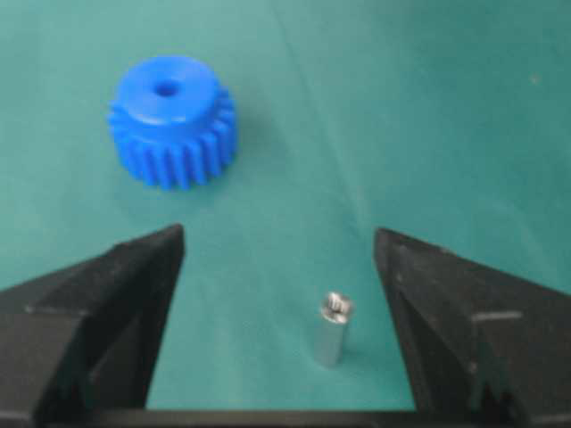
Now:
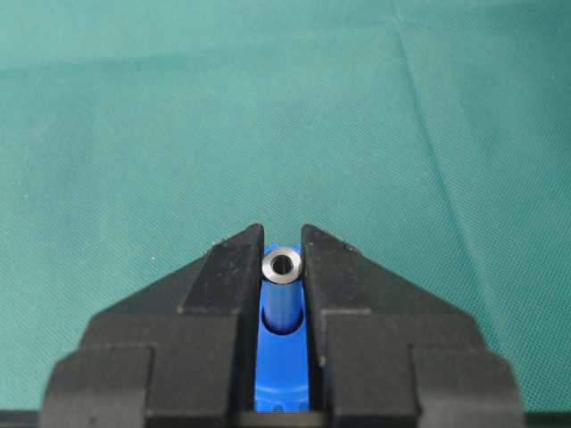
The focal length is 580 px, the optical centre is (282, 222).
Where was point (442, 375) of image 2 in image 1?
on the gripper
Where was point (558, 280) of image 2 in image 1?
[367, 98]
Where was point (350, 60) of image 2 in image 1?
out of view
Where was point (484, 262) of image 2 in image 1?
[317, 92]
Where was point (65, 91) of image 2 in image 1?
[14, 13]
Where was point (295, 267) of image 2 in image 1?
moved
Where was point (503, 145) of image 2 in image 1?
[332, 28]
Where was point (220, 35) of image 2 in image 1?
out of view
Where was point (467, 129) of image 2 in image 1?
[307, 20]
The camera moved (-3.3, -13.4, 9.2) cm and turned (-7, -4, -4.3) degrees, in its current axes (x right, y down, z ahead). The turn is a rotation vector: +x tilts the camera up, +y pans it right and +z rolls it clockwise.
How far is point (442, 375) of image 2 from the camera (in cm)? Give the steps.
Match in image 1: it moves with the camera, so can't triangulate
Estimated depth: about 8.0 cm
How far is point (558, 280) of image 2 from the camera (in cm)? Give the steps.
Match in image 1: (367, 98)
Lens distortion: small
With the camera's turn undone = (367, 98) rotated by (7, 4, 4.3) degrees = (425, 28)
Disparity in y = 28 - 280 = -252 px
Pixels from centre = 28 - 222 = -194 px
Depth = (focal length * move down - pixels from centre * move ahead) / disparity = (580 * (-13.4) - (-194) * 9.2) / (-252) = (-7772 - (-1784.8)) / (-252) = -5987.2 / (-252) = 23.8 cm
